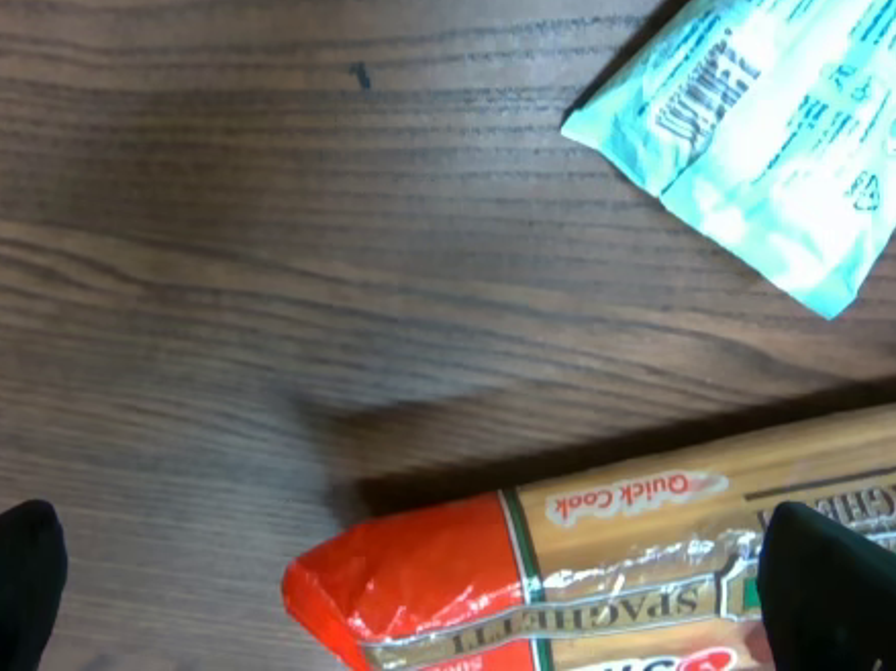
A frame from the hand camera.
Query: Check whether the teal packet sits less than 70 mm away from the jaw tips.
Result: No.
